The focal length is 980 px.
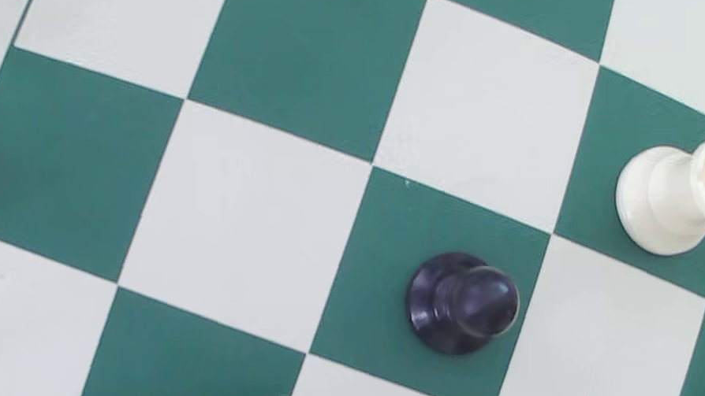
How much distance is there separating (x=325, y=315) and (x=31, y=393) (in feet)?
0.185

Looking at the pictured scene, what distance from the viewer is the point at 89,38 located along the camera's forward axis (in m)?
0.180

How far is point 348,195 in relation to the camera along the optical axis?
0.180 meters

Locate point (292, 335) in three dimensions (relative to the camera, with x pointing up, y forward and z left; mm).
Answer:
(-25, 176, 11)

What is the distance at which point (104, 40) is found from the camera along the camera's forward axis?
18.0 centimetres

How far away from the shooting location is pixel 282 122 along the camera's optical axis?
181mm

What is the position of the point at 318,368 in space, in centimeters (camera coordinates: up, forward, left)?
(-3.1, 17.5, 0.6)

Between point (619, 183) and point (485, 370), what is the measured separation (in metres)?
0.046

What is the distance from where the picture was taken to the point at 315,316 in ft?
0.579

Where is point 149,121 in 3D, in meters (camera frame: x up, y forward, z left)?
(0.015, 0.179, 0.037)

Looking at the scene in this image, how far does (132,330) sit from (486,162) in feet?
0.239

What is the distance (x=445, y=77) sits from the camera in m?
0.185

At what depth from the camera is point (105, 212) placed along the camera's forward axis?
0.176 metres

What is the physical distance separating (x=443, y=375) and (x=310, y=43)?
0.220 feet

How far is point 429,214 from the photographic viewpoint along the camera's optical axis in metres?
0.181

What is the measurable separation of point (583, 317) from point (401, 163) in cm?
4.6

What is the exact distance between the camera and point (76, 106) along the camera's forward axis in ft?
0.584

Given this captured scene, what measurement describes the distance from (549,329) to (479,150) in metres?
0.036
